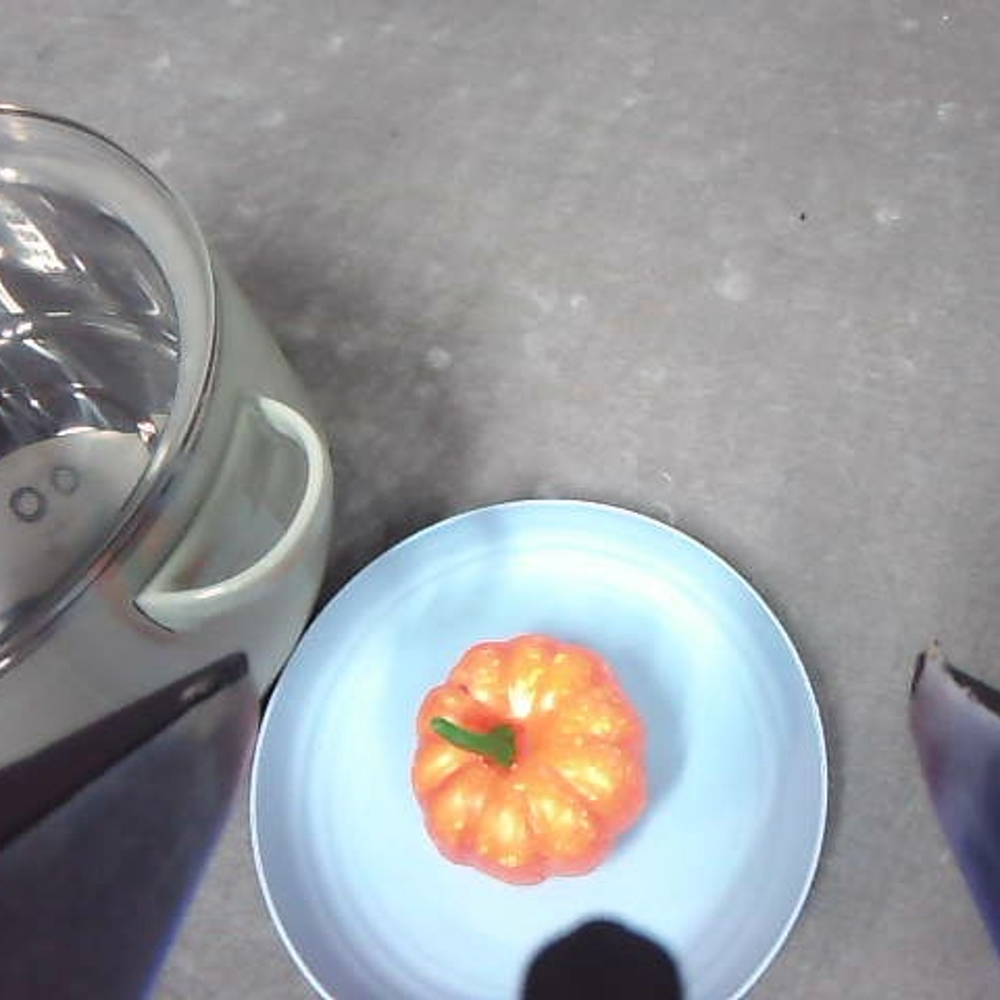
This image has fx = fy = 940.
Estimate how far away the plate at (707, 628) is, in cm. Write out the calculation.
True size ≈ 16.3 cm
Edges: (539, 501), (539, 951)
Size in pixels = 951 - 501 = 450 px
Depth = focal length * true size / size in pixels = 940 * 16.3 / 450 = 34.0 cm
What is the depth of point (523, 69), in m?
0.53
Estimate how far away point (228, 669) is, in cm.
11.8
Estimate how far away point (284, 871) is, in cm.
32.3
